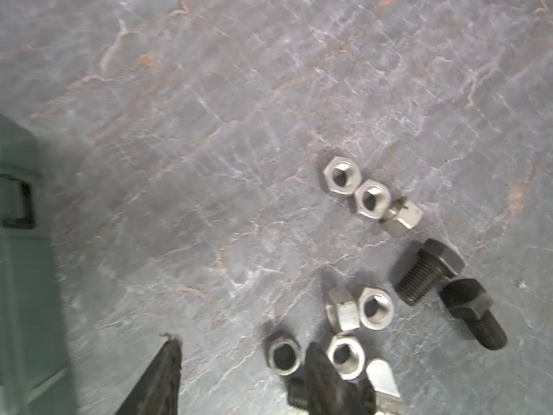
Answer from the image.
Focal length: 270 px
Query: Tell me the distance from the viewpoint to point (43, 130).
Result: roughly 16.1 centimetres
Query: How do point (1, 75) and point (464, 95) compare, which is closer to the camera?
Result: point (1, 75)
Query: Does point (15, 386) sit beyond the 4.9 centimetres mark from the camera?
Result: yes
Query: how much further is point (247, 25) than point (93, 125) from the cam
Result: roughly 2.6 centimetres
Query: Estimate how far point (43, 130) lies from point (14, 103) in the physical scene.
Result: roughly 2.7 centimetres
Query: Taking depth into account, what's the distance between point (93, 125) and point (15, 386)?
Result: roughly 14.1 centimetres
